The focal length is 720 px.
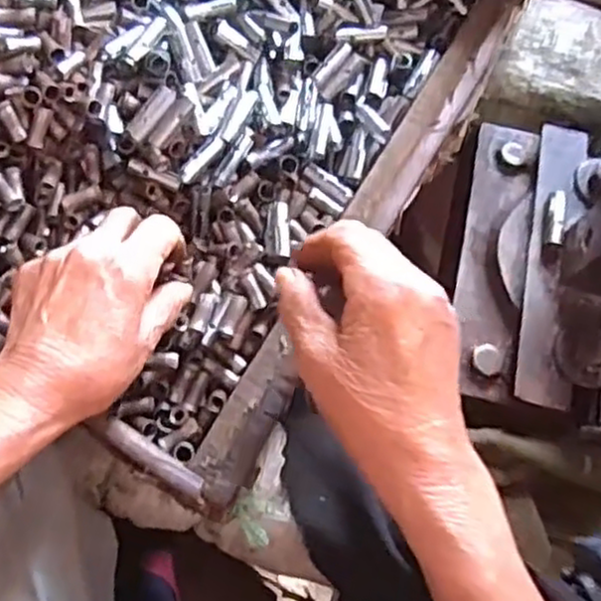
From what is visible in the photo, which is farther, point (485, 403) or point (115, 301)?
point (485, 403)

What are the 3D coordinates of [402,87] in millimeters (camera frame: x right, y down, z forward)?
(69, -149, 500)

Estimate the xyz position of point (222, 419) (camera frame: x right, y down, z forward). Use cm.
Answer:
(-4.8, 6.8, 42.2)

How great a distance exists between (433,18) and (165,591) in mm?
592

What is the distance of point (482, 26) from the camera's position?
511 mm

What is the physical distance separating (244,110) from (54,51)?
12.8 centimetres

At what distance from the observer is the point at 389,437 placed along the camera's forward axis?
0.324m

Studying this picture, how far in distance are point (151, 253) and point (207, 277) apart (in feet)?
0.230

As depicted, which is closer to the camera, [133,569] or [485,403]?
[485,403]

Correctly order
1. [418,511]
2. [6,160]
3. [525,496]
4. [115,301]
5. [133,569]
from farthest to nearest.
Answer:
[133,569] > [525,496] > [6,160] > [115,301] > [418,511]

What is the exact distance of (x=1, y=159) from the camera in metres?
0.414

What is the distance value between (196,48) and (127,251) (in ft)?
0.568

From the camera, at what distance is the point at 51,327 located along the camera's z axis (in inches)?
13.63

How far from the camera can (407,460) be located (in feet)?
1.058

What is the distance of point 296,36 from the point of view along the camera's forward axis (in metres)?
0.485

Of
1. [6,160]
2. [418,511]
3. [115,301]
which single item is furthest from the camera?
[6,160]

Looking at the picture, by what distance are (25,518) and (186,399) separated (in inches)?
4.38

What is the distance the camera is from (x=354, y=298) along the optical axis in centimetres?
33.2

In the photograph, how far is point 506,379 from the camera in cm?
48.4

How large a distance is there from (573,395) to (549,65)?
0.830 ft

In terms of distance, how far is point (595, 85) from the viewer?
554mm

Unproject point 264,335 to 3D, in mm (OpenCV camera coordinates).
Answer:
(-24, 20, 441)

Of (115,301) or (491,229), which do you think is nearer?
(115,301)
